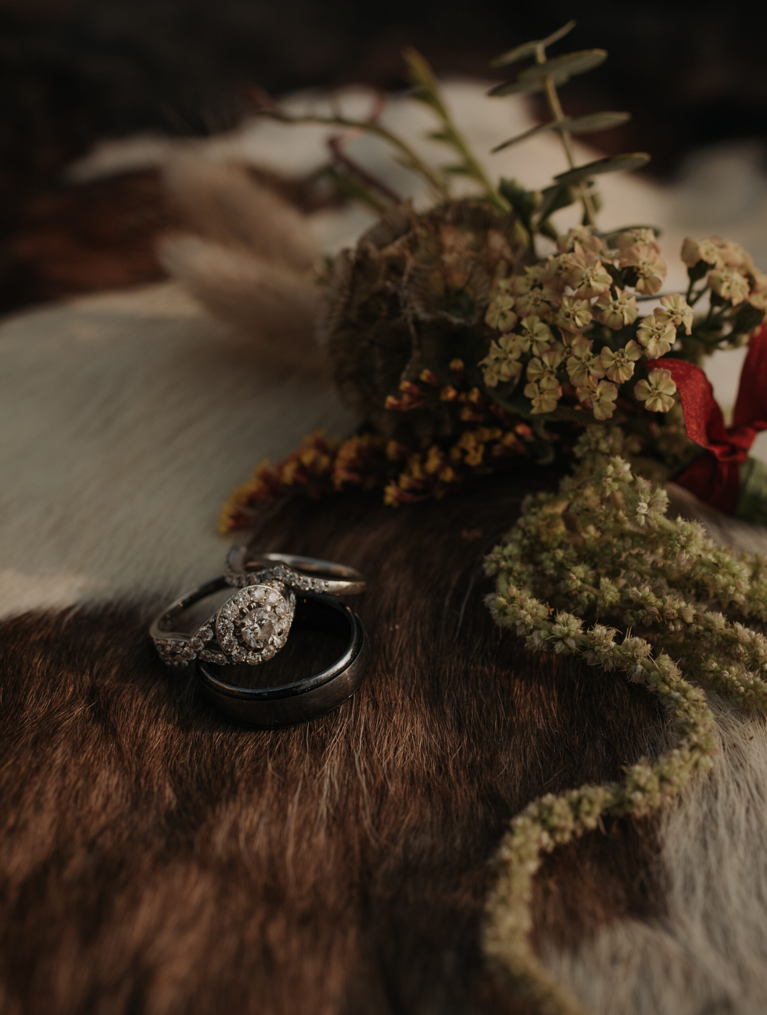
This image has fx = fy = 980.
Query: What's the distance from my viewpoint to the diamond halo setting?
A) 138 mm B) 322 mm C) 211 mm D) 491 mm
Result: A)
Query: The spot at x=201, y=275 and the cluster of small yellow flowers seen at x=396, y=455: which is further from the camera?
A) the spot at x=201, y=275 B) the cluster of small yellow flowers seen at x=396, y=455
Result: A)
Query: Where along the depth axis is the thin green stem seen at x=375, y=132, counting from the camera?
A) 58 mm B) 103 mm C) 184 mm
Result: C)
Query: How much further from the lens than the spot at x=94, y=834 is the spot at x=165, y=308?
A) 53 mm B) 16 mm C) 94 mm D) 29 mm
Result: C)
Query: camera to the spot at x=245, y=395 distance pls
A) 190 mm B) 72 mm C) 117 mm D) 44 mm
Result: A)
Query: how far away is the thin green stem seen at x=375, y=132 from the diamond halo setting seen at x=256, y=622
A) 99 mm B) 60 mm
Result: A)
